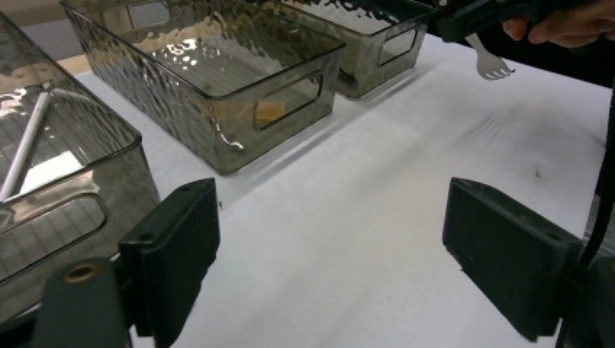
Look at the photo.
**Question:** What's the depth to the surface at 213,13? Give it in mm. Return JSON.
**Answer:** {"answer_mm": 405}

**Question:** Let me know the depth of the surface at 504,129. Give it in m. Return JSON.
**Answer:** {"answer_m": 0.349}

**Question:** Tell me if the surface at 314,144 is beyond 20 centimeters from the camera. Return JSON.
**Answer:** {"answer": true}

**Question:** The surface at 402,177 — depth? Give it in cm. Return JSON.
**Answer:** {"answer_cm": 28.2}

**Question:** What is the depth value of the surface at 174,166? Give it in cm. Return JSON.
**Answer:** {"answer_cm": 27.0}

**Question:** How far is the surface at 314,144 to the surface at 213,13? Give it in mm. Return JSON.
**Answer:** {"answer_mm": 241}

